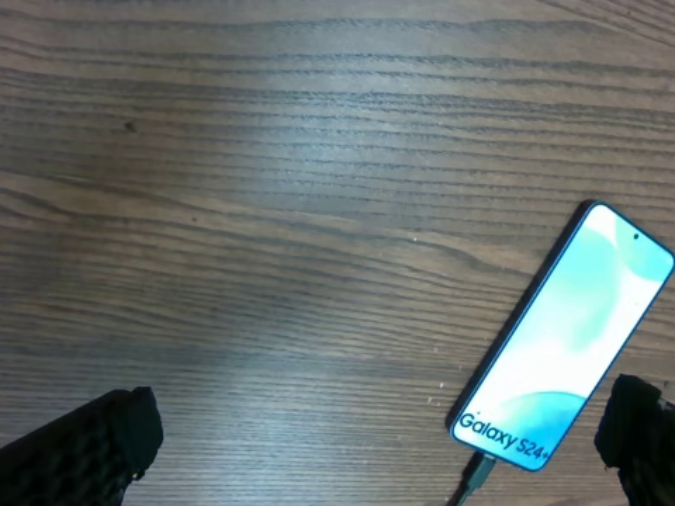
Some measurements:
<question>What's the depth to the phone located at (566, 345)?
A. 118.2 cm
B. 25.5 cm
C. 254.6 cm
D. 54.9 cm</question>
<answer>B</answer>
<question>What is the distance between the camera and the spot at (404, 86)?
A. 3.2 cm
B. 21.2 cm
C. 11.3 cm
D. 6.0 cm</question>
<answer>B</answer>
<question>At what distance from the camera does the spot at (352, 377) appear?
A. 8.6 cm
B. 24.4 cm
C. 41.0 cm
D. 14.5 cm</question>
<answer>B</answer>
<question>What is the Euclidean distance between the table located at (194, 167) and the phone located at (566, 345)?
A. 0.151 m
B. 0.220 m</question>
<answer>B</answer>
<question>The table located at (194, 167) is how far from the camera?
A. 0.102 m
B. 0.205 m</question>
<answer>B</answer>
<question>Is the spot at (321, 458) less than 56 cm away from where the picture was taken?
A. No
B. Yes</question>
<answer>B</answer>
